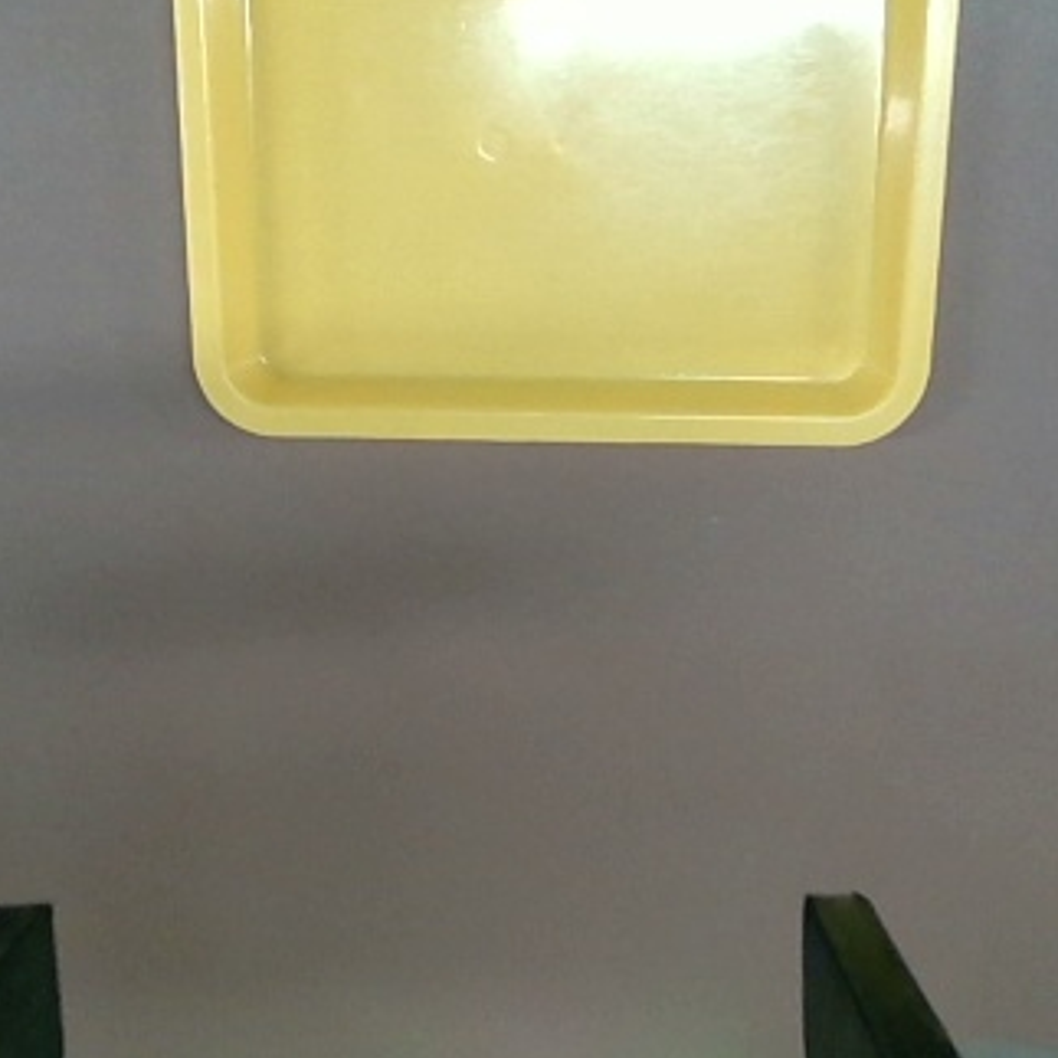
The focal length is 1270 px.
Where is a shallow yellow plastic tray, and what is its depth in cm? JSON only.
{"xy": [568, 103], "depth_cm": 57.0}
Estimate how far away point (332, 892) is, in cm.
67.4
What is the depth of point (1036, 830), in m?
0.64
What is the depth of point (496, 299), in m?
0.59
